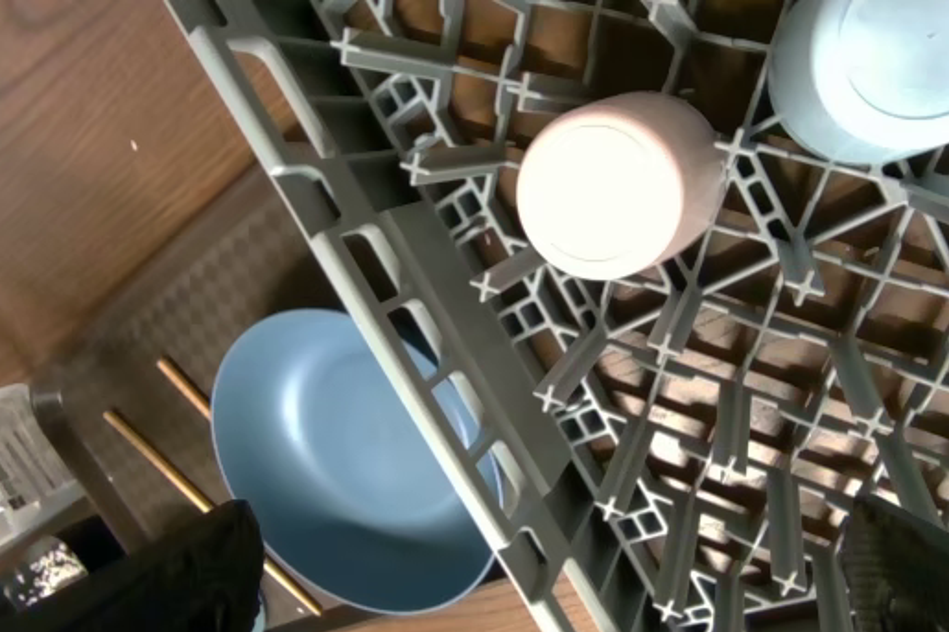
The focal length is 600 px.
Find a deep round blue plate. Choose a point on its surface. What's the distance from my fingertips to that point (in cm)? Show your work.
Where the fingertips would meet: pixel (536, 548), depth: about 9.5 cm
Deep round blue plate: pixel (325, 454), depth: about 41.6 cm
Ahead = object depth - fingertip depth = 41.6 - 9.5 = 32.1 cm
Right of the fingertips: about -14.8 cm
Down from the fingertips: about 5.3 cm
Distance = sqrt(ahead^2 + right^2 + down^2) = sqrt(32.1^2 + (-14.8)^2 + 5.3^2) = 35.7 cm
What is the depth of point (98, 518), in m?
0.532
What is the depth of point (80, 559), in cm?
54.5
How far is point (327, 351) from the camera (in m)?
0.381
